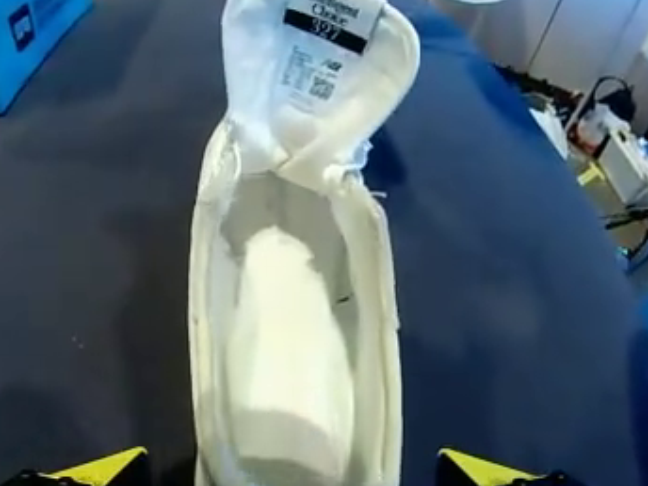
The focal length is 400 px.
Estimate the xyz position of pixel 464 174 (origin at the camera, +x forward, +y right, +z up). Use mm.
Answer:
(345, 127, 65)

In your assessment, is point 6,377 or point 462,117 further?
point 462,117

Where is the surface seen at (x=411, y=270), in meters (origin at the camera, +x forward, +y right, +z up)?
(0.269, 0.060, -0.018)

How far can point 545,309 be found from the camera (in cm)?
26.8

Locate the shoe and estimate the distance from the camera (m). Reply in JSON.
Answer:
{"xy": [300, 317], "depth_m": 0.217}

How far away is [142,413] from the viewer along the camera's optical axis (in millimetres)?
185

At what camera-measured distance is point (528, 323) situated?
25.9cm

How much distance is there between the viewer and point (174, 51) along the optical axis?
0.425m

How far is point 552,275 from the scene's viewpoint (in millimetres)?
291

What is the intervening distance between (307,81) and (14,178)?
0.949ft

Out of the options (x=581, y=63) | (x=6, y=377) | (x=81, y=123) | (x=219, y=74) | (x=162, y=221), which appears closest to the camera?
(x=6, y=377)

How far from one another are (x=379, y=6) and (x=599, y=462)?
302 millimetres

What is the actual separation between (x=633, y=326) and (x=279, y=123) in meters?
0.340

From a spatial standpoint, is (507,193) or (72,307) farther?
(507,193)

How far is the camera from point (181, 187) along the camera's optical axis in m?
0.286

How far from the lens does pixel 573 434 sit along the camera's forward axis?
0.691 feet

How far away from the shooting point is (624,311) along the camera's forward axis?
11.16 inches

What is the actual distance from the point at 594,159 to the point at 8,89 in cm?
257.4
